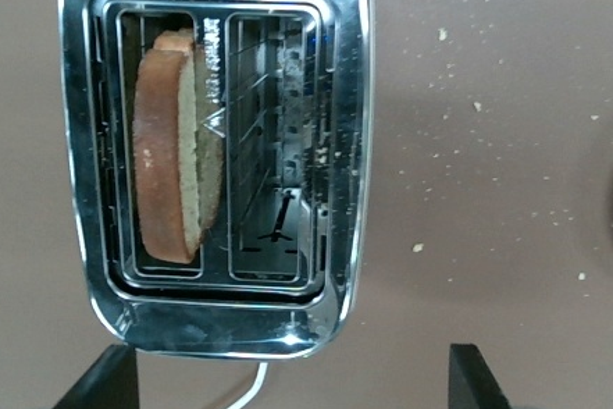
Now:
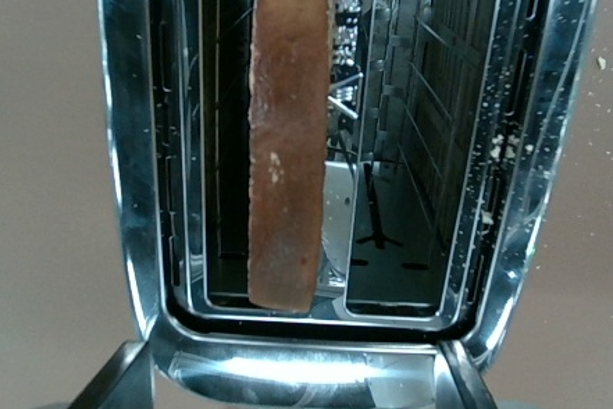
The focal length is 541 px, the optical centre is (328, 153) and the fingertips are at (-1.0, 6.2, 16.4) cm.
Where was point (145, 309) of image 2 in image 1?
[93, 276]
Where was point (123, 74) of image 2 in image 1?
[75, 113]
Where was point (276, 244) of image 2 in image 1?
[154, 208]
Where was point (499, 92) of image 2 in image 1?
[314, 118]
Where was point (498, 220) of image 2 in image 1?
[328, 206]
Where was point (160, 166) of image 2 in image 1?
[102, 174]
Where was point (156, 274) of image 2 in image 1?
[100, 249]
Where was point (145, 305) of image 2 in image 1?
[93, 273]
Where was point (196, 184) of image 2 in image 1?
[124, 185]
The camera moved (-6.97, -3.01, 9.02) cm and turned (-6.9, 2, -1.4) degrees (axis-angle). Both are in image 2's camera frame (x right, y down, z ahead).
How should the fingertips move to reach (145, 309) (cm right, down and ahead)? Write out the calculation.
Match in image 1: (93, 276)
Lens distortion: small
With the camera's turn undone = (93, 276) rotated by (6.9, -2, 1.4) degrees = (73, 204)
Disparity in y = 204 − 309 = -105 px
Pixels from centre = 204 − 153 = 51 px
Depth = (focal length × move down − pixels from centre × move ahead) ÷ disparity = (541 × (-3.01) − 51 × 9.02) ÷ (-105) = (-1628.41 − 460.02) ÷ (-105) = -2088.43 ÷ (-105) = 19.9 cm
Right of the camera = (x − centre x) × depth ÷ focal length = (145 − 328) × 19.9 ÷ 541 = -6.7 cm
Down from the camera = (y − centre y) × depth ÷ focal length = (309 − 153) × 19.9 ÷ 541 = 5.7 cm
Offset = (right, down, depth) − fingertips = (-6.7, 5.7, 19.9) − (-1.0, 6.2, 16.4) = (-5.7, -0.5, 3.5) cm
Would closing now pinch that exact spot? no
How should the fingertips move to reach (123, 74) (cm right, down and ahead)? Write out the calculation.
Match in image 1: (75, 113)
Lens distortion: small
With the camera's turn undone = (75, 113) rotated by (6.9, -2, 1.4) degrees = (49, 39)
Disparity in x = 49 − 123 = -74 px
Pixels from centre = 49 − 328 = -279 px
Depth = (focal length × move right − pixels from centre × move ahead) ÷ disparity = (541 × (-6.97) − (-279) × 9.02) ÷ (-74) = (-3770.77 − (-2516.58)) ÷ (-74) = -1254.19 ÷ (-74) = 16.9 cm
Right of the camera = (x − centre x) × depth ÷ focal length = (123 − 328) × 16.9 ÷ 541 = -6.4 cm
Down from the camera = (y − centre y) × depth ÷ focal length = (74 − 153) × 16.9 ÷ 541 = -2.5 cm
Offset = (right, down, depth) − fingertips = (-6.4, -2.5, 16.9) − (-1.0, 6.2, 16.4) = (-5.4, -8.7, 0.5) cm
Would closing now pinch that exact spot? no
